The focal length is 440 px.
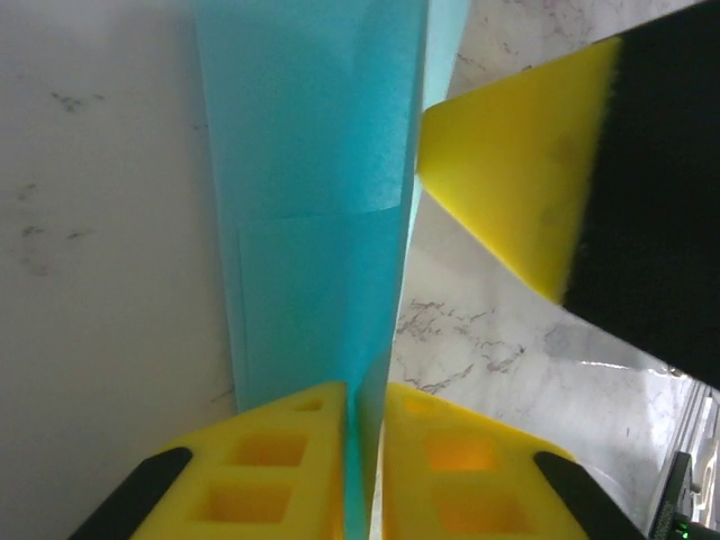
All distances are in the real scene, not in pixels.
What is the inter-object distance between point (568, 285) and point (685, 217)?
16 millimetres

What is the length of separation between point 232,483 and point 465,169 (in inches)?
2.27

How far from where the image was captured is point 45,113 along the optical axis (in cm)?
6.1

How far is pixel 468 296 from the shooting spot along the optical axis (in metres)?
0.141

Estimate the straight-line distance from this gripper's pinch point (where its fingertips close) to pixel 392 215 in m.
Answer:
0.042

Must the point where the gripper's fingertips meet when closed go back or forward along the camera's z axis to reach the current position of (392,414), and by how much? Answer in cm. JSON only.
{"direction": "back", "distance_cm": 2.0}

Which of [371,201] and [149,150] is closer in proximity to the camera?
[149,150]

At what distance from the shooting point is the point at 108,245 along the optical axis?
6.7cm

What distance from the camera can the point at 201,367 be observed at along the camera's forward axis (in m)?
0.078

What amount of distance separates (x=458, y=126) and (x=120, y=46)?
0.054 meters

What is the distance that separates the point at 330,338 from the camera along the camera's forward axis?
0.307 feet

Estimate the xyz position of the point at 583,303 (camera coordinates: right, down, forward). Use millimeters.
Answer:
(31, 5, 61)

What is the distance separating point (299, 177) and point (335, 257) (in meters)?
0.018

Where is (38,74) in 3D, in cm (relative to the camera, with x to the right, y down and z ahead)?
(-4.4, -2.7, 6.0)

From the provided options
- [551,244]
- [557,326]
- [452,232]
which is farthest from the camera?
[557,326]

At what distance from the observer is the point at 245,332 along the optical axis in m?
0.083

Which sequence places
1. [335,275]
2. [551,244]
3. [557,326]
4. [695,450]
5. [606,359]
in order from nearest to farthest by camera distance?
[551,244]
[335,275]
[557,326]
[606,359]
[695,450]

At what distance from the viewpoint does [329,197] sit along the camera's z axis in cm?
9.1

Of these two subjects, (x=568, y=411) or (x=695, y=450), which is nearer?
(x=568, y=411)

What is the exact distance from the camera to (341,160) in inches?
3.63

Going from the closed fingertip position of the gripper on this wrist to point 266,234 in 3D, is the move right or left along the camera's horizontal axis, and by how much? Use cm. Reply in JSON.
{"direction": "left", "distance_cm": 1.9}

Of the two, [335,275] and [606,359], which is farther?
[606,359]

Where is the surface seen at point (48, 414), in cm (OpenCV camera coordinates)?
(-4.4, 2.1, 6.2)

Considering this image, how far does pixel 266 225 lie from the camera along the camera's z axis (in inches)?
3.31

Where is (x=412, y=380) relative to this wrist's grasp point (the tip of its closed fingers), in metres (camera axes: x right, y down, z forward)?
(0.014, 0.001, 0.026)

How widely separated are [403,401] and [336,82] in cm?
6.4

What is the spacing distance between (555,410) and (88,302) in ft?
0.625
